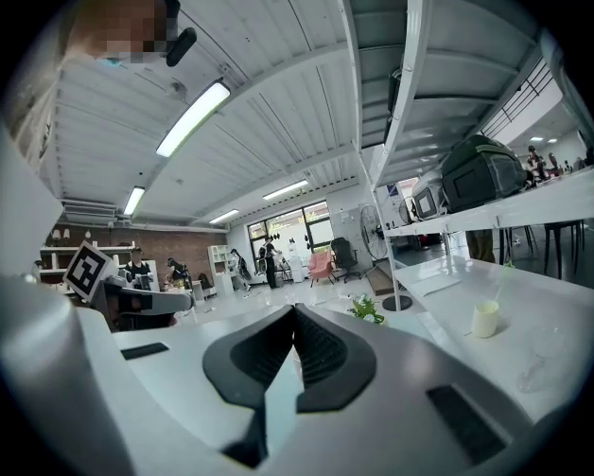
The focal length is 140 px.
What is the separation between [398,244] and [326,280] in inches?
92.16

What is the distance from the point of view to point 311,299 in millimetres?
2774

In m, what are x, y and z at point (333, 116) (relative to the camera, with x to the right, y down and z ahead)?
(0.568, -1.885, 1.783)

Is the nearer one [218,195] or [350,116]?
[350,116]

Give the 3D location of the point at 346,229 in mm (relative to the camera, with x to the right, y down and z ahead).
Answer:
(1400, -237, 3894)

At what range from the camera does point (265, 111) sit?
1498 millimetres

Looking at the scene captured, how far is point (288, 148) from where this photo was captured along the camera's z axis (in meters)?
2.38

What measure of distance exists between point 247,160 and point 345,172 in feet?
8.98

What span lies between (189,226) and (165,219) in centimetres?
86.1

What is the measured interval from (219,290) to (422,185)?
5.64 m

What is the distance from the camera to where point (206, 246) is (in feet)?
15.53

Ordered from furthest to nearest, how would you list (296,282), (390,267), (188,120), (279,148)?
1. (296,282)
2. (390,267)
3. (279,148)
4. (188,120)

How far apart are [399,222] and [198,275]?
667.0 centimetres

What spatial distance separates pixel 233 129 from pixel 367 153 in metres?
2.53

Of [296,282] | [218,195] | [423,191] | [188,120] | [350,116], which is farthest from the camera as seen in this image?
[296,282]

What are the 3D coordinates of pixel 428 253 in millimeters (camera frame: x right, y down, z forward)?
(3193, 386, 2756)

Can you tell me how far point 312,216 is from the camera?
4.58 metres

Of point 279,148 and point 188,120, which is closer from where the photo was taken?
point 188,120

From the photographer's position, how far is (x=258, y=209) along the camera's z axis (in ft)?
15.84

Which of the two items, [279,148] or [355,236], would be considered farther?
[355,236]

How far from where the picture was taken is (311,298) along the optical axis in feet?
9.29

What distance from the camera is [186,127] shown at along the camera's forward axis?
1.05 meters

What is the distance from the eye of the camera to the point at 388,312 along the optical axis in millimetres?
1545
